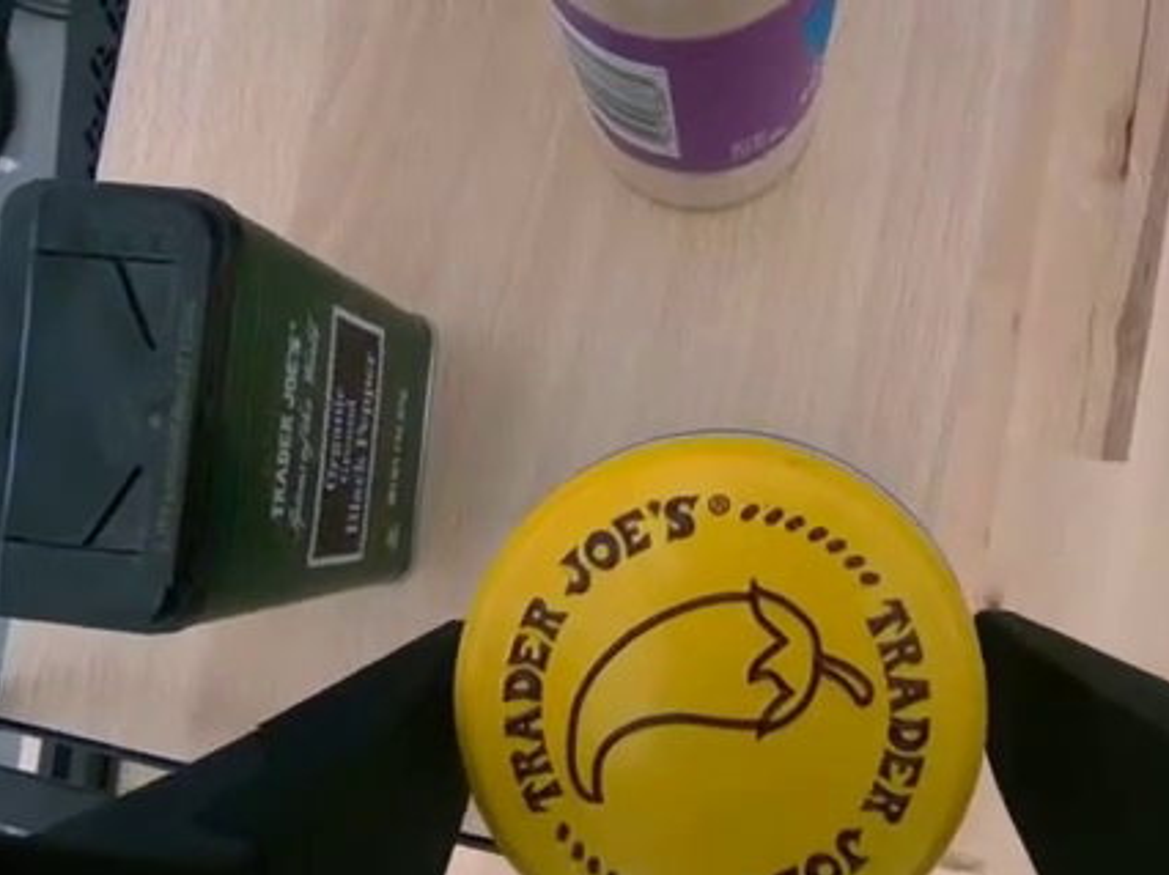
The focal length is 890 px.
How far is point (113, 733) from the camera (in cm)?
19.7
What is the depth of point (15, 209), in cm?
11.2
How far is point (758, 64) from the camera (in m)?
0.129
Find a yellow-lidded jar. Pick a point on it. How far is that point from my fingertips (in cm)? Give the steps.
Where the fingertips would meet: at (743, 657), depth ≈ 11.0 cm
Yellow-lidded jar: at (714, 698), depth ≈ 7.5 cm
Forward = object depth - fingertip depth = 7.5 - 11.0 = -3.5 cm
Right of the fingertips ≈ -0.6 cm
Down from the fingertips ≈ -0.2 cm
Total distance = √(forward² + right² + down²) = √((-3.5)² + (-0.6)² + (-0.2)²) = 3.6 cm
